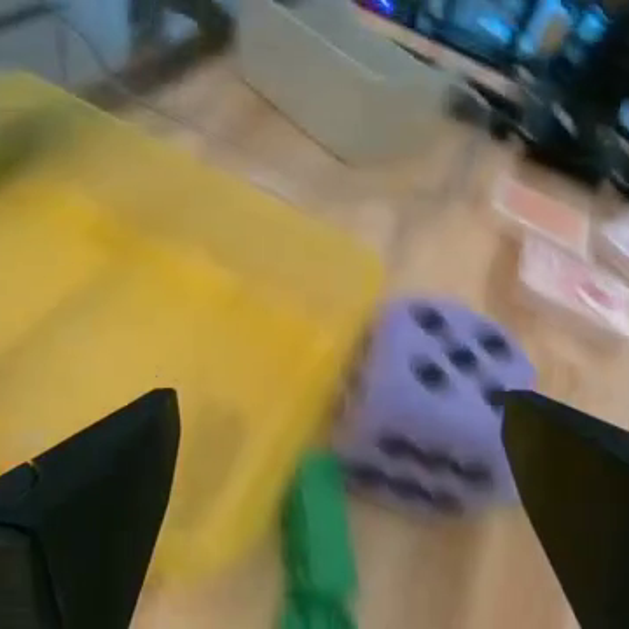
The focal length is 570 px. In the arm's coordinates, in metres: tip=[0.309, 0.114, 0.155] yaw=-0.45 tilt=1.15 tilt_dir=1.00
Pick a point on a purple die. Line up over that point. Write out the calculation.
Purple die: at (421, 451)
Where the gripper would land: below the image
Gap right in the image ≈ 0.071 m
Gap up in the image ≈ 0.067 m
Image right, in the arm's axes = (cos(yaw), sin(yaw)) = (cos(-0.45), sin(-0.45)) = (0.900, -0.435)
Image up, in the arm's axes = (-sin(yaw), cos(yaw)) = (0.435, 0.900)
Move = gap right · image right + gap up · image up = 0.071 · (0.900, -0.435) + 0.067 · (0.435, 0.900) = (0.093, 0.029) m
Target = tip + move = (0.309, 0.114) + (0.093, 0.029) = (0.402, 0.143) m
Length of the move = √(0.093² + 0.029²) = 0.097 m
Lined up to begin with (within 0.02 m)? 0.097 ≥ 0.02, so no
